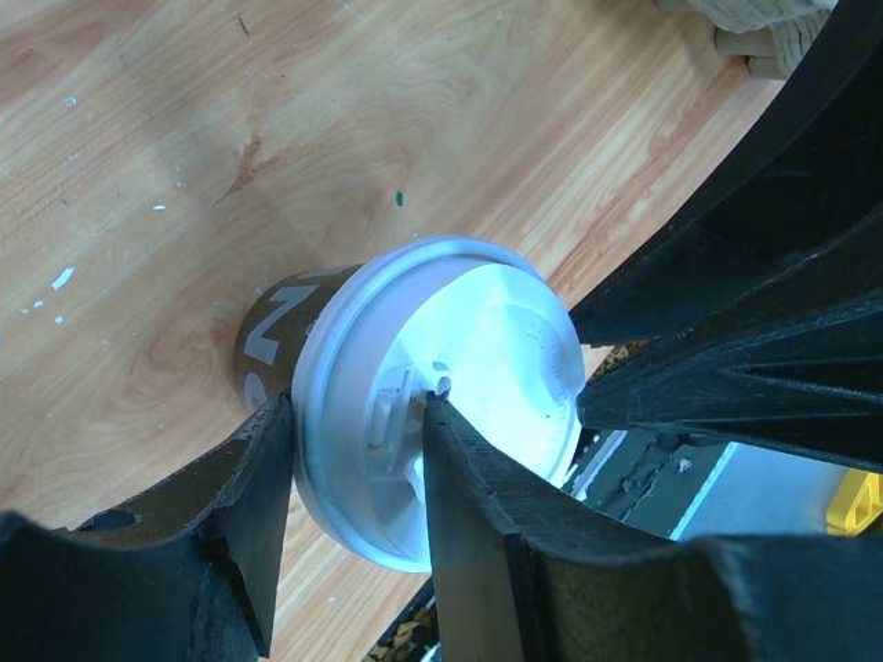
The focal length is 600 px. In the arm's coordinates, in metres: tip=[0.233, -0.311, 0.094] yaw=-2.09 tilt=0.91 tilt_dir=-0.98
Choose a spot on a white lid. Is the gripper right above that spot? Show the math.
White lid: at (444, 317)
Going straight down, the gripper lands at: (358, 406)
Offset right in the picture ≈ 0.014 m
Offset up in the picture ≈ 0.024 m
Picture right, in the arm's axes = (cos(yaw), sin(yaw)) = (cos(-2.09), sin(-2.09)) = (-0.496, -0.868)
Picture up, in the arm's axes = (-sin(yaw), cos(yaw)) = (0.868, -0.496)
Move = offset right × picture right + offset up × picture up = 0.014 × (-0.496, -0.868) + 0.024 × (0.868, -0.496) = (0.014, -0.024) m
Target = tip + move = (0.233, -0.311) + (0.014, -0.024) = (0.247, -0.335) m
Distance to move = √(0.014² + (-0.024)²) = 0.028 m
Lined up (within 0.02 m)? 0.028 ≥ 0.02, so no
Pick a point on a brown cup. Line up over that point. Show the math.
Brown cup: at (286, 311)
Going straight down, the gripper lands at: (358, 406)
Offset right in the picture ≈ 0.005 m, after correcting for the viewing angle (in raw pixels, the point is left of the landing spot)
Offset up in the picture ≈ 0.021 m
Picture right, in the arm's axes = (cos(yaw), sin(yaw)) = (cos(-2.09), sin(-2.09)) = (-0.496, -0.868)
Picture up, in the arm's axes = (-sin(yaw), cos(yaw)) = (0.868, -0.496)
Move = offset right × picture right + offset up × picture up = 0.005 × (-0.496, -0.868) + 0.021 × (0.868, -0.496) = (0.016, -0.015) m
Target = tip + move = (0.233, -0.311) + (0.016, -0.015) = (0.249, -0.326) m
Distance to move = √(0.016² + (-0.015)²) = 0.022 m
Lined up before moving (within 0.02 m)? 0.022 ≥ 0.02, so no
